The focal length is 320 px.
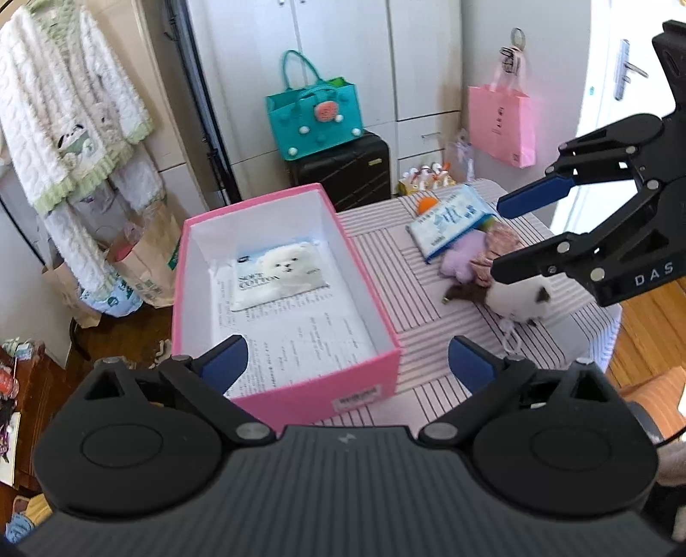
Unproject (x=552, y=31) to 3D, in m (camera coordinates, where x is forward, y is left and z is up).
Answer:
(0.620, -0.634, 0.711)

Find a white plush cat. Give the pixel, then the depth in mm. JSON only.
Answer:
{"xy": [522, 300], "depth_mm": 332}

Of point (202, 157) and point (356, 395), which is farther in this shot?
point (202, 157)

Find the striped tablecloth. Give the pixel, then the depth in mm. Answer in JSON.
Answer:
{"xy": [428, 342], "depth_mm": 370}

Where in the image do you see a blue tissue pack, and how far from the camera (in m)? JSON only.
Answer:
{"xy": [446, 223], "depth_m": 0.460}

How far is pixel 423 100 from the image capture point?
119.6 centimetres

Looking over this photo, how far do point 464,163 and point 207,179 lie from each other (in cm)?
115.1

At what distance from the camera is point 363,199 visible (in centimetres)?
114.8

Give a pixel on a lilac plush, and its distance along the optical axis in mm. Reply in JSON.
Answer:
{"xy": [463, 256], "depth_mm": 419}

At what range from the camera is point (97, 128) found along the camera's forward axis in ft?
2.19

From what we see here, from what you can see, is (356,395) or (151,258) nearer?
(356,395)

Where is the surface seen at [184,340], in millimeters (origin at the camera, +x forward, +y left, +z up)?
(294, 165, -78)

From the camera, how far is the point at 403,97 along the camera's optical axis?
45.78 inches

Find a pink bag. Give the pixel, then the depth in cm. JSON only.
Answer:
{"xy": [501, 124], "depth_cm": 97.3}

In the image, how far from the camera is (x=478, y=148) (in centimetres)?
124.9

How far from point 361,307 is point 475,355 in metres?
0.27

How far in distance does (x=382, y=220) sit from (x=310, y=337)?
251 millimetres

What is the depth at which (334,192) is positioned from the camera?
3.539 ft

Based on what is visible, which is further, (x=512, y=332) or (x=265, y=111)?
(x=265, y=111)

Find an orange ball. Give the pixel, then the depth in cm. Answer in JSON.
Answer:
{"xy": [426, 203], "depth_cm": 51.4}

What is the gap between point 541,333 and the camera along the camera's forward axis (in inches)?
13.90

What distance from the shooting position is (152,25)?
0.76 meters

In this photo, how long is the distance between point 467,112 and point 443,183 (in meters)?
0.35
